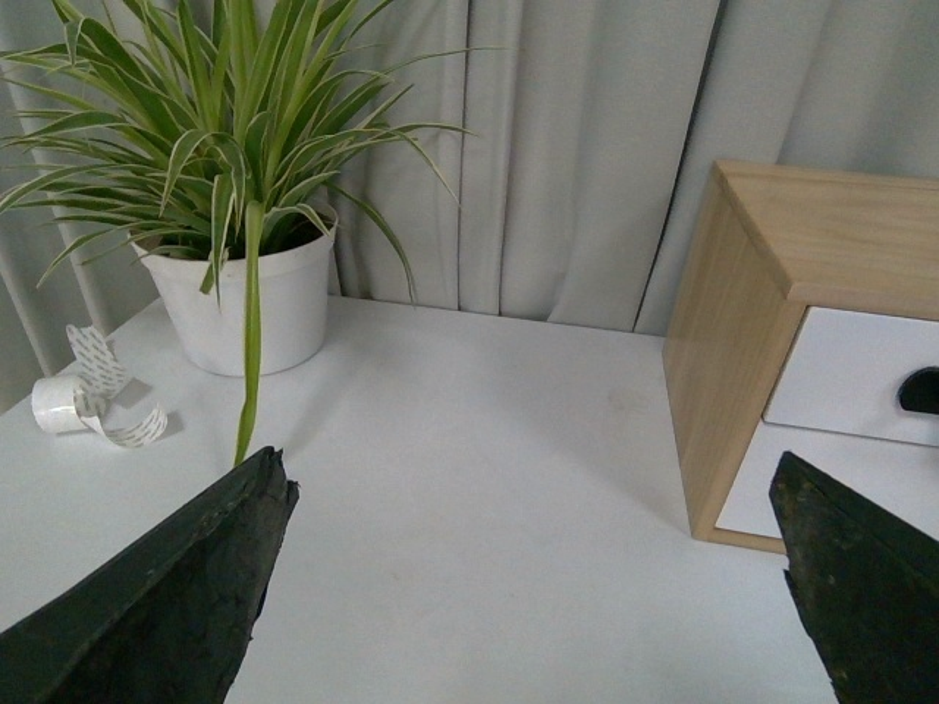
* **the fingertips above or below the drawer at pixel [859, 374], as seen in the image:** Below.
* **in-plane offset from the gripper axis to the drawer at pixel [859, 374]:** Right by 21 cm; down by 10 cm.
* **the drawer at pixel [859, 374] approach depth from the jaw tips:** 20 cm.
